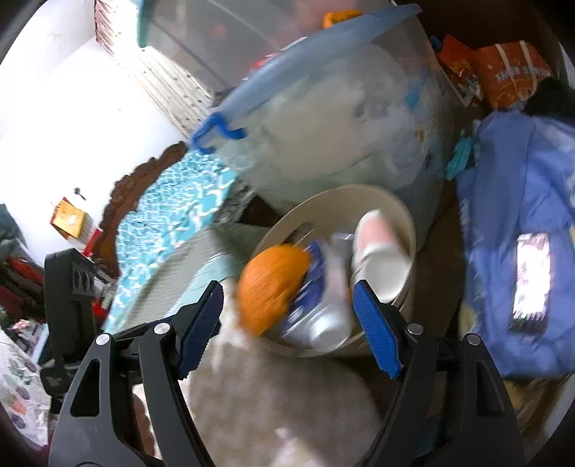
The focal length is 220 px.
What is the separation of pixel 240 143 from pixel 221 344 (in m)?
0.30

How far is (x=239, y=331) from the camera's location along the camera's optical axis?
206 mm

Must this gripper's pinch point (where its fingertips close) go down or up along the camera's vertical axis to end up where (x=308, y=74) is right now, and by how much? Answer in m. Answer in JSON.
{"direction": "up", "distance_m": 0.180}

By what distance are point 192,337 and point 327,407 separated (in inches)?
5.75

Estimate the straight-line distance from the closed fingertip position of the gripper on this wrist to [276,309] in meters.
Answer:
0.07

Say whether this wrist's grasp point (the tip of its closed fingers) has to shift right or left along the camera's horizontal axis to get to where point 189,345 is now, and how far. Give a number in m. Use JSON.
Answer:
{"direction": "left", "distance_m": 0.037}

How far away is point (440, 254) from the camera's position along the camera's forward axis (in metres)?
0.34

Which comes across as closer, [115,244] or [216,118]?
[216,118]

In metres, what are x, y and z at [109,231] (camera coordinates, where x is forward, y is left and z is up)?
(1.817, 1.909, -0.002)

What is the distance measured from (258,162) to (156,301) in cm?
39.1

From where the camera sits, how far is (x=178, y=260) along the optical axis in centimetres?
50.3

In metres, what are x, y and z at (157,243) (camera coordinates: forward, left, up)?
(0.773, 0.511, -0.046)

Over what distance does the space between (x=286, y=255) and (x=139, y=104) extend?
2730 millimetres

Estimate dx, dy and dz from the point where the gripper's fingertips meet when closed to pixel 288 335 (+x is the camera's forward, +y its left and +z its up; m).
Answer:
(0.053, 0.000, -0.056)

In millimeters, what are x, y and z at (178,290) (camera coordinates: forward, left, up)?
(395, 217, -117)

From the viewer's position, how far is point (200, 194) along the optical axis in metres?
0.82

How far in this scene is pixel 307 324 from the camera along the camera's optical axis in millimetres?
171

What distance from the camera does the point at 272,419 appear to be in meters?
0.12

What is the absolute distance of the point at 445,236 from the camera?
1.134 feet

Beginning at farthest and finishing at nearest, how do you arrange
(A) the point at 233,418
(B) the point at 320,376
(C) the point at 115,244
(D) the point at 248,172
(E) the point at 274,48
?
(C) the point at 115,244
(D) the point at 248,172
(E) the point at 274,48
(B) the point at 320,376
(A) the point at 233,418

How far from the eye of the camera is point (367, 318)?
0.09 m

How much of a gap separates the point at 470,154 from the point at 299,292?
1.770 ft

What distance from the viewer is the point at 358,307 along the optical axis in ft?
0.34

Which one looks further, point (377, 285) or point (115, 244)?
point (115, 244)

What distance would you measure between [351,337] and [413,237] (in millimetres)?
104

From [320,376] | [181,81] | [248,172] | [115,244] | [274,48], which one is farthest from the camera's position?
[115,244]

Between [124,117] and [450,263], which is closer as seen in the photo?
[450,263]
